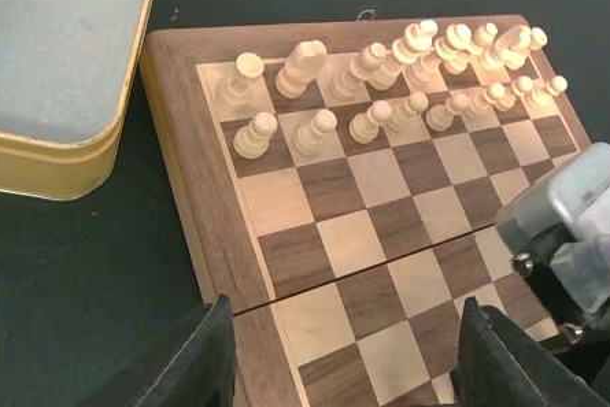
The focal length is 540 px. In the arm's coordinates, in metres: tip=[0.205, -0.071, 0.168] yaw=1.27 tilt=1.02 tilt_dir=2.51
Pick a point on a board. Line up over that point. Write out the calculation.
Board: pixel (291, 229)
Going straight down, the gripper lands at: (166, 388)
Error right in the picture ≈ 0.041 m
Error up in the picture ≈ 0.069 m
Picture right, in the arm's axes = (cos(yaw), sin(yaw)) = (cos(1.27), sin(1.27)) = (0.296, 0.955)
Picture up, in the arm's axes = (-sin(yaw), cos(yaw)) = (-0.955, 0.296)
Move = error right · picture right + error up · picture up = 0.041 · (0.296, 0.955) + 0.069 · (-0.955, 0.296) = (-0.054, 0.060) m
New position = tip + move = (0.205, -0.071) + (-0.054, 0.060) = (0.151, -0.011) m
Length of the move = √((-0.054)² + 0.060²) = 0.081 m
Already lined up (within 0.02 m)? 0.081 ≥ 0.02, so no
